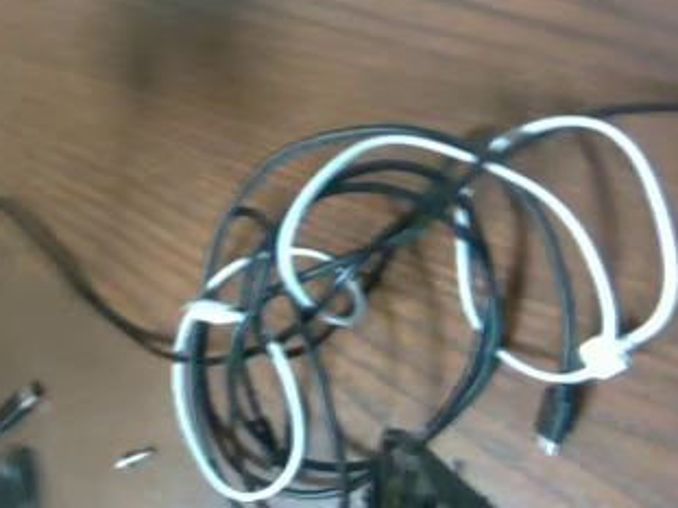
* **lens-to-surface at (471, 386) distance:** 32.5 cm
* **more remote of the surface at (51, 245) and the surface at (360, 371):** the surface at (51, 245)
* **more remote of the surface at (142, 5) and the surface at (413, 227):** the surface at (142, 5)
